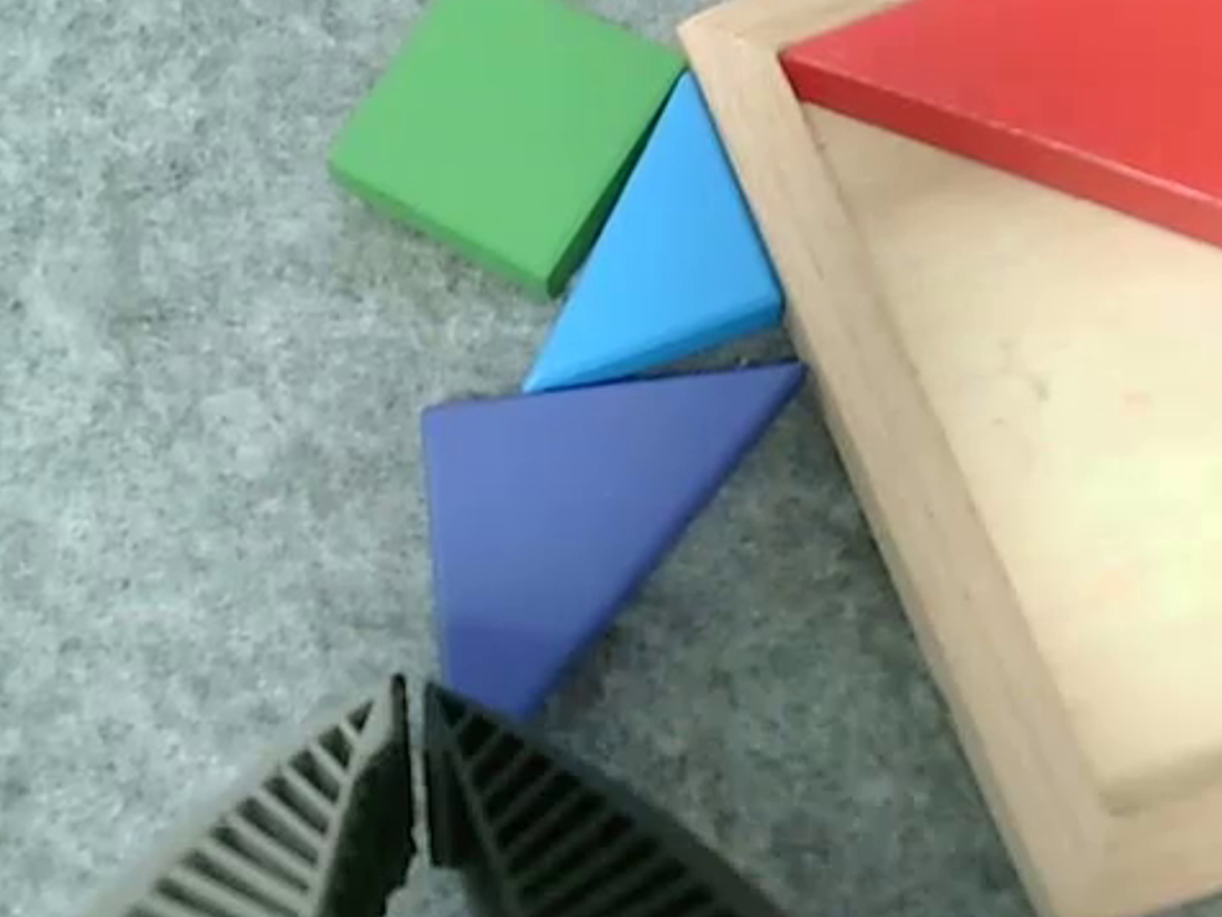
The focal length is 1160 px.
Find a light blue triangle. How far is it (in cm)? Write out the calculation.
Position in the image: (679, 281)
Edge pixels: (604, 230), (778, 319)
Apparent size = sqrt((778 - 604)**2 + (319 - 230)**2) = 195 px
Actual size ~ 2.4 cm
Depth = focal length * actual size / apparent size = 1160 * 2.4 / 195 = 14.3 cm
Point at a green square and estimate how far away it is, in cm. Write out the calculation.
Position in the image: (507, 122)
Edge pixels: (439, 237), (565, 4)
Apparent size = sqrt((565 - 439)**2 + (237 - 4)**2) = 265 px
Actual size ~ 3.6 cm
Depth = focal length * actual size / apparent size = 1160 * 3.6 / 265 = 15.8 cm
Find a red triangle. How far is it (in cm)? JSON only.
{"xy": [1164, 70], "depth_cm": 14.0}
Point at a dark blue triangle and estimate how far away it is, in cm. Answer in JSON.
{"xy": [563, 494], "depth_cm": 13.9}
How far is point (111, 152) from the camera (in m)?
0.168
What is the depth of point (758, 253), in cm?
14.3
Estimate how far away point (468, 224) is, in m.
0.148
